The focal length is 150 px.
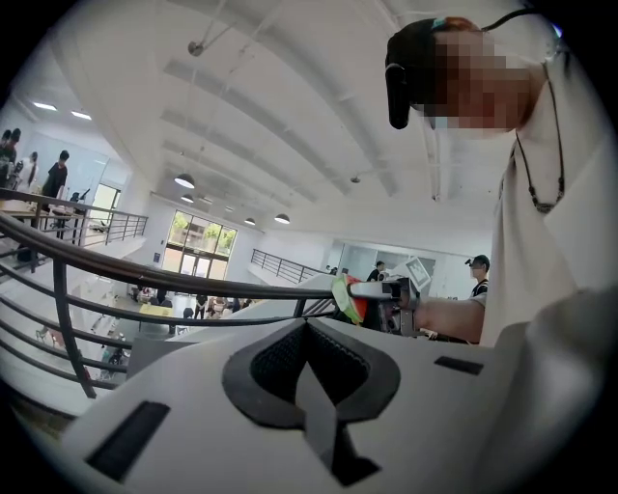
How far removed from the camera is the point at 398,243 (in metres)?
3.405

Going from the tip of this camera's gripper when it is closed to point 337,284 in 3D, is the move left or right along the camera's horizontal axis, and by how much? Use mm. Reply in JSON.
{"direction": "right", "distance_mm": 49}

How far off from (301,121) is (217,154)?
2.959 metres

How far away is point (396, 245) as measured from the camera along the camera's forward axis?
3463 millimetres

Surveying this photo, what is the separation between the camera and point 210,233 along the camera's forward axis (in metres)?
6.765

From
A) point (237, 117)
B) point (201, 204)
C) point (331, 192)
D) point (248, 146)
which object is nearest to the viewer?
point (237, 117)

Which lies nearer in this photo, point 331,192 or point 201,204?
point 331,192

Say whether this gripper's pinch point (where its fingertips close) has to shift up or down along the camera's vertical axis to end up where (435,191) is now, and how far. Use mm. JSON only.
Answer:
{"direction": "up", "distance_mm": 1268}

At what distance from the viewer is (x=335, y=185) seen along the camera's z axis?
166.61 inches

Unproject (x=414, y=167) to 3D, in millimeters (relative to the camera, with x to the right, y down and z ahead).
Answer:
(2243, -1637, 2399)

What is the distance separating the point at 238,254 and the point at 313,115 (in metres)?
6.486

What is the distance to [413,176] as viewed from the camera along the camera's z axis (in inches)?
105.98

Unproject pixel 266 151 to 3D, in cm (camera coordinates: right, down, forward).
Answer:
(-106.7, -261.7, 357.1)

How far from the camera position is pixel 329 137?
265.7 cm

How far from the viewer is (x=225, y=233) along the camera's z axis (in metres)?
7.060

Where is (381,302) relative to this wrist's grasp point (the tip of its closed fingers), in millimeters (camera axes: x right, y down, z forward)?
(138, 54, 144)

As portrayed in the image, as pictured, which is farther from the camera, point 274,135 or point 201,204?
point 201,204

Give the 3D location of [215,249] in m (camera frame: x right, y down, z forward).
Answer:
(-4.663, 0.146, 6.935)

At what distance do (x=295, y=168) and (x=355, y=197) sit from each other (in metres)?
2.157

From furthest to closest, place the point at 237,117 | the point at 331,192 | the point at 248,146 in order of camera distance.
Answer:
the point at 331,192, the point at 248,146, the point at 237,117

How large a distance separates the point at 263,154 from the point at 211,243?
5422 mm

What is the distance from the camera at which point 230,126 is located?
2.746m

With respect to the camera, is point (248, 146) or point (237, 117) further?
point (248, 146)

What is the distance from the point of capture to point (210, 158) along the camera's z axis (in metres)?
3.943

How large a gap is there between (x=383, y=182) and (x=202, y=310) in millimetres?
7554

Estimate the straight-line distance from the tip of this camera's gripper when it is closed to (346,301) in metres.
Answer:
0.145

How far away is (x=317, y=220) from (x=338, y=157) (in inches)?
101.89
